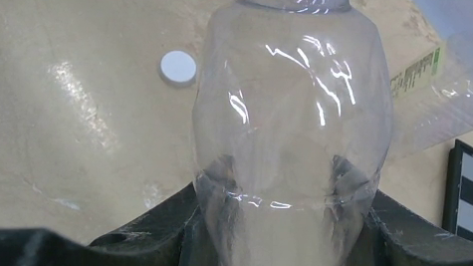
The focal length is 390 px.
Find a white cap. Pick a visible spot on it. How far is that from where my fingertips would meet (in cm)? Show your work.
Where the fingertips would meet: pixel (283, 165), depth ~ 14.9 cm
White cap: pixel (178, 68), depth ~ 43.1 cm
Forward = object depth - fingertip depth = 43.1 - 14.9 = 28.2 cm
Right of the fingertips ~ -11.8 cm
Down from the fingertips ~ -7.3 cm
Total distance = sqrt(forward**2 + right**2 + down**2) = sqrt(28.2**2 + (-11.8)**2 + (-7.3)**2) = 31.4 cm
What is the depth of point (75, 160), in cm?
36.6
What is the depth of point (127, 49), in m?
0.42
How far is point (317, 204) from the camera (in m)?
0.08
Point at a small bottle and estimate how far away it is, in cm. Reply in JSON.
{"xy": [460, 87], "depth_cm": 36.7}
